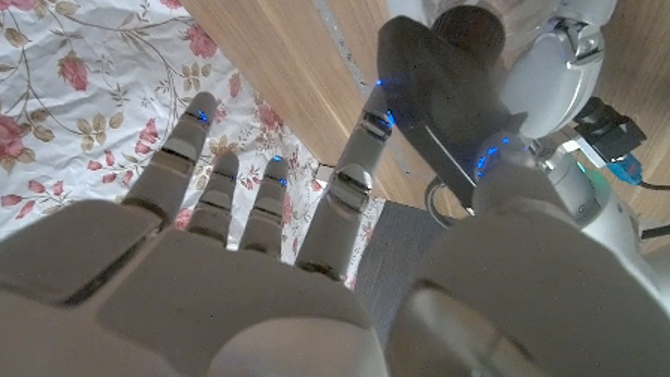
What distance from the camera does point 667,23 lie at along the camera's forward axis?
0.298 metres

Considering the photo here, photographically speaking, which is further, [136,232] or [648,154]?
[648,154]

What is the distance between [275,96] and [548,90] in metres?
0.521

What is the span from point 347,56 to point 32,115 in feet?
1.365

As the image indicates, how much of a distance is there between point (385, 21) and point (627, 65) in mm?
228

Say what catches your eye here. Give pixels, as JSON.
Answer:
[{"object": "sprayer", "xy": [453, 69]}]

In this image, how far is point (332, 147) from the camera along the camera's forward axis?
77.6cm

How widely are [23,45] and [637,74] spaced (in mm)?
658

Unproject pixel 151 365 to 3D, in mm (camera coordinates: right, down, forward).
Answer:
(-27, 24, 48)

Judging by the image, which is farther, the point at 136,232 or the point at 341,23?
the point at 341,23

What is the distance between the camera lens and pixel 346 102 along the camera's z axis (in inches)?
23.07

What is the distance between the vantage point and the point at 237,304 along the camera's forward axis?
0.200 ft

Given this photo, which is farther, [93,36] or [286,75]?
[286,75]

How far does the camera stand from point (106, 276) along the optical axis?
5.6 centimetres

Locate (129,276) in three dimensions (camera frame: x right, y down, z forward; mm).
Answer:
(-37, 15, 56)

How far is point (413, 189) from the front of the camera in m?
0.820

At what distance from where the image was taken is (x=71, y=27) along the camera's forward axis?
1.277 feet

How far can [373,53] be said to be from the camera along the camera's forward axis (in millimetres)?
450
